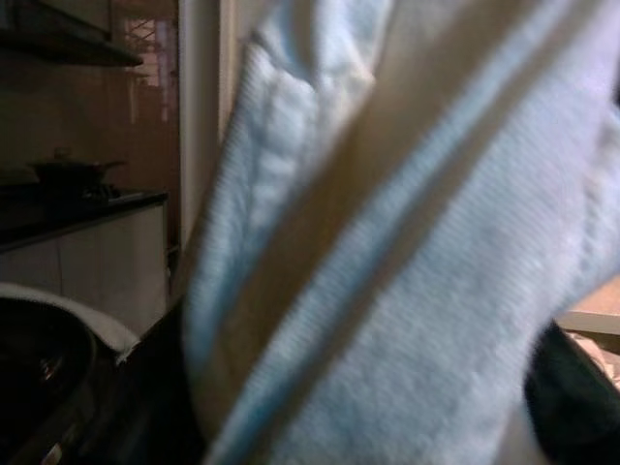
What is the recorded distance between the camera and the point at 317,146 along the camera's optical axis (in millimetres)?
67

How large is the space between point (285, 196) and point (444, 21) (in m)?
0.041

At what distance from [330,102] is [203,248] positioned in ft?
0.107

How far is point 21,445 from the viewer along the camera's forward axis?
0.268m

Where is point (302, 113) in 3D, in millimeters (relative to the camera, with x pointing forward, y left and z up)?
(66, 2, 21)

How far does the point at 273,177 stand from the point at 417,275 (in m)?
0.028

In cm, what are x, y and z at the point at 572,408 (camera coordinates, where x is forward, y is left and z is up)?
(6.1, -4.1, -2.7)

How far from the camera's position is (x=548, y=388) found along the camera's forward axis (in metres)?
0.063

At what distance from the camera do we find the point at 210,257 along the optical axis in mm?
62

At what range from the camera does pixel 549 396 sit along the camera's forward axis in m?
0.063

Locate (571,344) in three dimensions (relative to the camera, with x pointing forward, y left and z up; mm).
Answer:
(62, -41, -17)

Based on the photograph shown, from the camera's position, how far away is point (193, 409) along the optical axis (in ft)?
0.206

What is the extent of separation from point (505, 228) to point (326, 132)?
1.27 inches

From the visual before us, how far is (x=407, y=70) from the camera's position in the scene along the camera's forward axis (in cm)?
6.9

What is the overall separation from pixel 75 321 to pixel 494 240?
41.3 centimetres

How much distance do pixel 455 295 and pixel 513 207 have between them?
1.5 centimetres

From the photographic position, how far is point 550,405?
0.205 feet

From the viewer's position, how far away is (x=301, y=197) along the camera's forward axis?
66 millimetres
